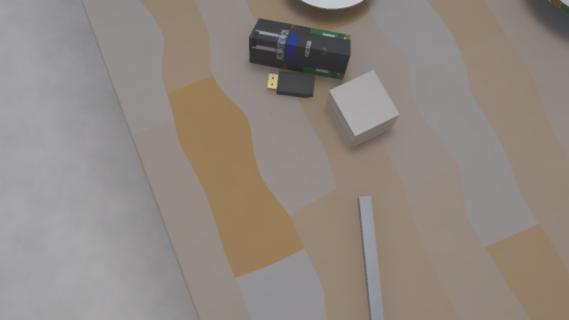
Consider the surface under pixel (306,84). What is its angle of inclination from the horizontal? 2°
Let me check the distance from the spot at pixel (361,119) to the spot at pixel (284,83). 3 inches
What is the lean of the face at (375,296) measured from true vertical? 90°
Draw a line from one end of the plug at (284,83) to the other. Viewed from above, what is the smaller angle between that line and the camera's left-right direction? 7°
